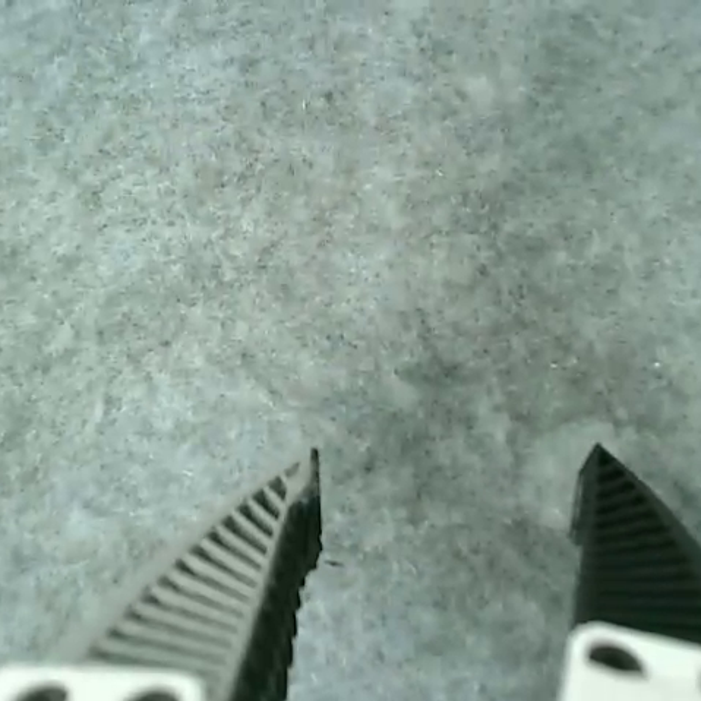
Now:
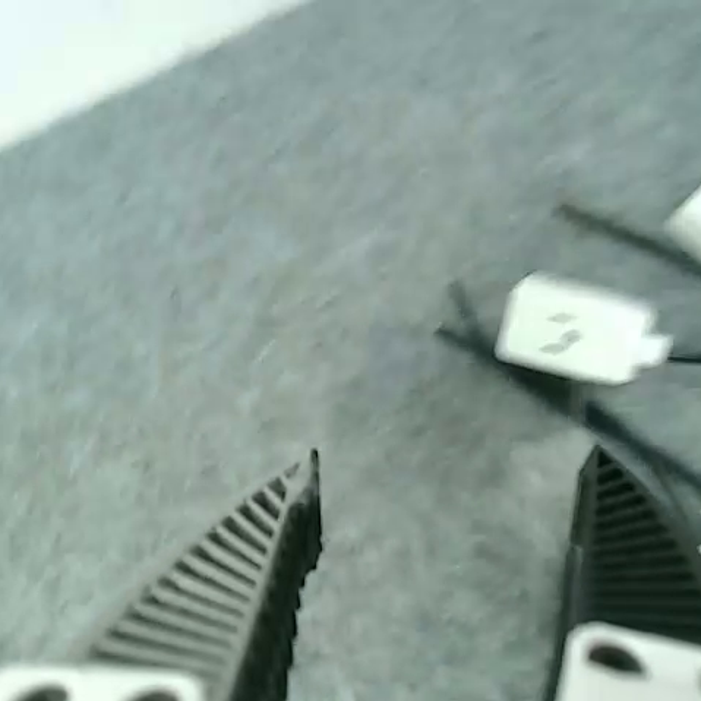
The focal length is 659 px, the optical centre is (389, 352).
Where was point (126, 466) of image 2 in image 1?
[217, 64]
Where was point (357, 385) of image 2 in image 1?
[585, 27]
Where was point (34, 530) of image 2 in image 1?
[74, 121]
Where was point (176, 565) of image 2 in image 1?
on the gripper
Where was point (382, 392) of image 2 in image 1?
[621, 46]
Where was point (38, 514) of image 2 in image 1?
[82, 101]
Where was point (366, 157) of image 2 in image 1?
out of view
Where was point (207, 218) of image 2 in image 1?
out of view
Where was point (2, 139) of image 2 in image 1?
out of view
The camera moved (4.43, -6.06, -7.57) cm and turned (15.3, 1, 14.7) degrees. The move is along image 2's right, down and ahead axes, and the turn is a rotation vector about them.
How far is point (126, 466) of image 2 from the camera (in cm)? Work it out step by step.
In image 1: (217, 64)
Lens distortion: small
Corrected for the turn = (217, 64) rotated by (-15.3, -1, -14.7) degrees = (175, 303)
Shift in y = 303 - 466 = -163 px
Pixels from centre = 303 - 352 = -49 px
Depth = (focal length * move down - pixels from centre * move ahead) / shift = (659 * (-6.06) - (-49) * (-7.57)) / (-163) = (-3993.54 - 370.93) / (-163) = -4364.47 / (-163) = 26.8 cm
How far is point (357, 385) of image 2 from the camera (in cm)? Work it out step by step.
In image 1: (585, 27)
Lens distortion: small
Corrected for the turn = (585, 27) rotated by (-15.3, -1, -14.7) degrees = (496, 191)
Shift in y = 191 - 385 = -194 px
Pixels from centre = 191 - 352 = -161 px
Depth = (focal length * move down - pixels from centre * move ahead) / shift = (659 * (-6.06) - (-161) * (-7.57)) / (-194) = (-3993.54 - 1218.77) / (-194) = -5212.31 / (-194) = 26.9 cm
